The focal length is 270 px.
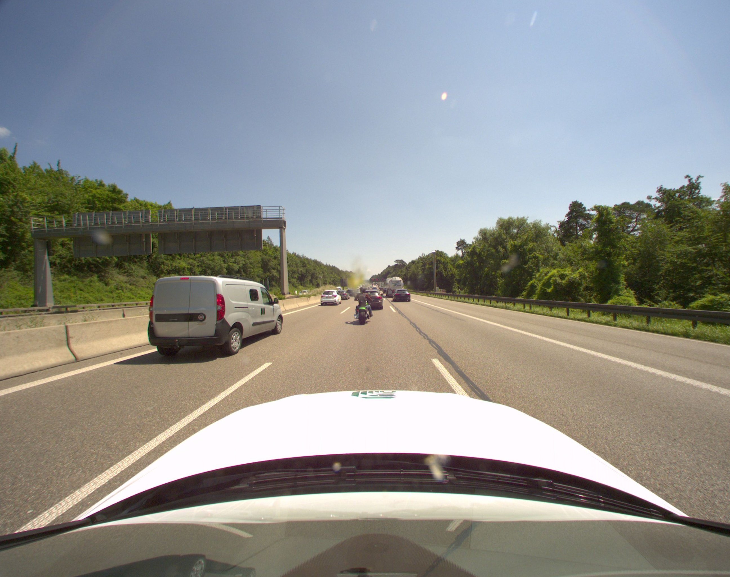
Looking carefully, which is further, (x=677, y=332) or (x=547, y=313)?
(x=547, y=313)

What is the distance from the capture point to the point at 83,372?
17.3 ft

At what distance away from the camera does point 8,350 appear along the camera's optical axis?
201 inches

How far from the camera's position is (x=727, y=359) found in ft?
17.8

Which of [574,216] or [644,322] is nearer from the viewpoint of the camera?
[644,322]

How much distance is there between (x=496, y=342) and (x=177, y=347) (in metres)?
7.57

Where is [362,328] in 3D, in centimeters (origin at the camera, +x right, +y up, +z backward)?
(-30, -158, -1044)

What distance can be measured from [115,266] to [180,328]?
5048cm

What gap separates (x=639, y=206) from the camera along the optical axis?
4946 centimetres

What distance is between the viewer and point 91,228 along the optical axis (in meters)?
23.4

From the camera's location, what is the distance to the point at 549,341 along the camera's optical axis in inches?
295

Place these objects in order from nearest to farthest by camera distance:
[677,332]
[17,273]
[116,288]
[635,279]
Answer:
[677,332] < [17,273] < [635,279] < [116,288]

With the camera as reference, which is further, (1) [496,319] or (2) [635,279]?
(2) [635,279]

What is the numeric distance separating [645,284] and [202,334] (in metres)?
44.9

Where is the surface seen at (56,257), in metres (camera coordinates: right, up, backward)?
(-34.31, 3.13, -29.84)

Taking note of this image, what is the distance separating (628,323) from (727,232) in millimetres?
23861

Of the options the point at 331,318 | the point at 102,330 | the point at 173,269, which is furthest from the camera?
the point at 173,269

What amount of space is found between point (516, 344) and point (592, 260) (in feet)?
73.7

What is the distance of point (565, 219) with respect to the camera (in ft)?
207

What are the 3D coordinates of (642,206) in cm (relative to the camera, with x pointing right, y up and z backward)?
(4951, 1447, -4962)

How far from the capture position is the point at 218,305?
592 centimetres

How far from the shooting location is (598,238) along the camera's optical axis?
82.0 feet

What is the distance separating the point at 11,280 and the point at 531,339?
43.5 m
